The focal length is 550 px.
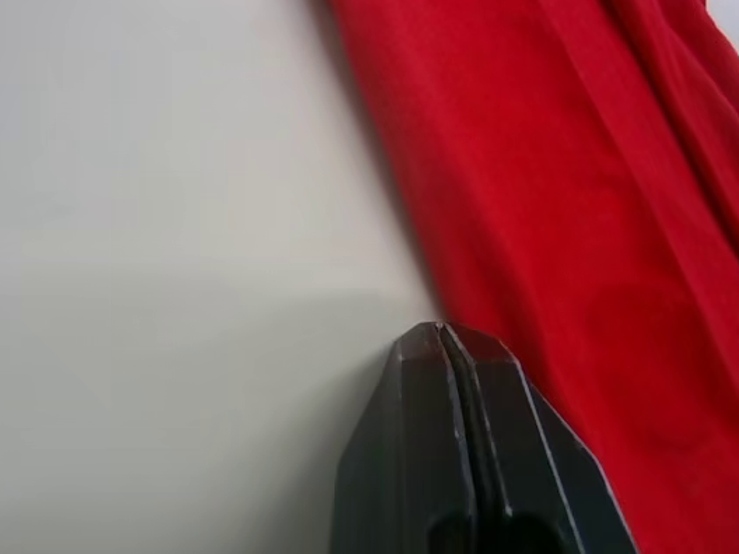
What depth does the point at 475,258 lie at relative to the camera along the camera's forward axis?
3.98 inches

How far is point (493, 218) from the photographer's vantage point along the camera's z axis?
0.342ft

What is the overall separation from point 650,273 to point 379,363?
0.066 m

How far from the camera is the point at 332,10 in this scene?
0.393 ft

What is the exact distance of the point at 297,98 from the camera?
109 mm

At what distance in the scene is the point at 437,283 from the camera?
4.03 inches

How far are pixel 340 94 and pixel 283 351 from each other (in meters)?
0.057

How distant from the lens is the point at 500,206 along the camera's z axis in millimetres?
107

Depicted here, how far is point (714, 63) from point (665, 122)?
39mm

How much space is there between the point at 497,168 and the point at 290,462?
0.226ft

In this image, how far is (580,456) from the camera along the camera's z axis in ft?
0.205

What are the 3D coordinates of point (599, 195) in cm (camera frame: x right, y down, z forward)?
(5.2, -1.9, 12.4)

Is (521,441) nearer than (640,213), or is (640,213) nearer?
(521,441)

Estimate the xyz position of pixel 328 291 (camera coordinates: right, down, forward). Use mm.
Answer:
(-7, 3, 97)

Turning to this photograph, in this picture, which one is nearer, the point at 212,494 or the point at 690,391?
the point at 212,494

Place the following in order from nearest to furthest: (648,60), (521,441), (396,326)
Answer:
(521,441), (396,326), (648,60)

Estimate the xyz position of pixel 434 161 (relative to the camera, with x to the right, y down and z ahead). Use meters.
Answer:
(0.012, -0.021, 0.103)

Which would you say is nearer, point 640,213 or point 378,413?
point 378,413

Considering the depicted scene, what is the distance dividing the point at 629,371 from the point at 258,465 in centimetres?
7.4

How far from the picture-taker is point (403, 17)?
0.116 metres

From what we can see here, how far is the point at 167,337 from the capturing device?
81mm

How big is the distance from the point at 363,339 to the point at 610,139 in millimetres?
85

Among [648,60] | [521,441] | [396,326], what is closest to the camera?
[521,441]
